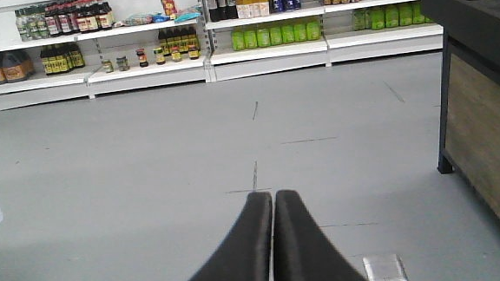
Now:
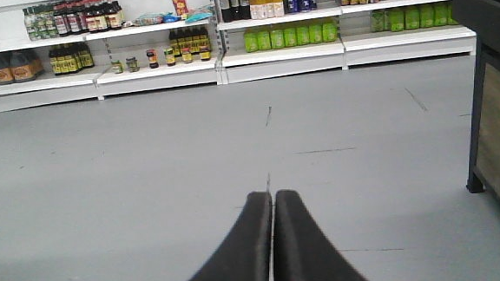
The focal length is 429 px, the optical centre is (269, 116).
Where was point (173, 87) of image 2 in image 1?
[163, 85]
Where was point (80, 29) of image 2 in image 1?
[71, 29]
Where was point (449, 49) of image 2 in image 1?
[426, 45]
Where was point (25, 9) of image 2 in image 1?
[17, 11]
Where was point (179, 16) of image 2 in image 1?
[168, 17]
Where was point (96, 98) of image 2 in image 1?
[87, 97]
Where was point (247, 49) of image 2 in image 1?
[235, 47]
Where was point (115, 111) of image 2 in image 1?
[106, 109]
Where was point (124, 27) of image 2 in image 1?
[114, 27]
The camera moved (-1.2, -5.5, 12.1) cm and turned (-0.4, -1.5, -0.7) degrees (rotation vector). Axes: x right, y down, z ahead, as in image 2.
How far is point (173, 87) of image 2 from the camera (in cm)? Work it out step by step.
In image 1: (163, 85)
Lens distortion: small
Corrected for the turn = (163, 85) rotated by (0.4, 1.5, 0.7) degrees = (175, 81)
Parallax in y = 81 - 87 = -6 px, too small to triangulate
Depth by eye ≈ 321.6 cm
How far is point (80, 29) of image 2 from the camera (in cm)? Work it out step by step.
In image 1: (71, 29)
Lens distortion: small
Corrected for the turn = (71, 29) rotated by (0.4, 1.5, 0.7) degrees = (85, 25)
Parallax in x = 85 - 80 = 5 px, too small to triangulate
Depth by eye ≈ 320.1 cm
